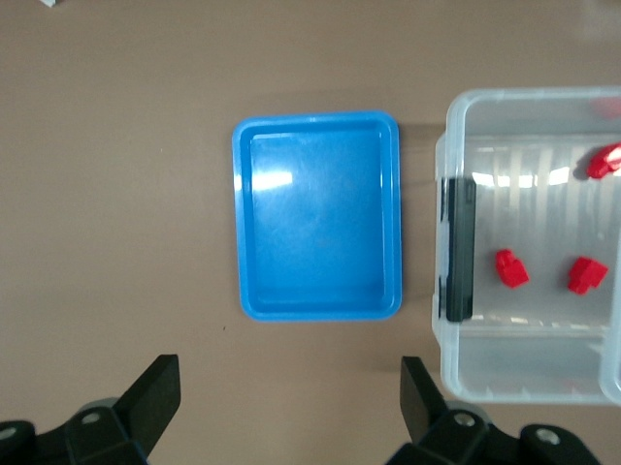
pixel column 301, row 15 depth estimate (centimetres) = 60.2
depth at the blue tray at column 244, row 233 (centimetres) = 61.6
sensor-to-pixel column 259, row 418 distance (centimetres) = 66.9
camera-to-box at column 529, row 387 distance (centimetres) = 48.4
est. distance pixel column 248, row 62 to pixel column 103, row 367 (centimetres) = 59.6
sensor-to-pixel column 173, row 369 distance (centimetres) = 14.5
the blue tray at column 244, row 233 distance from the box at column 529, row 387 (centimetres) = 46.1
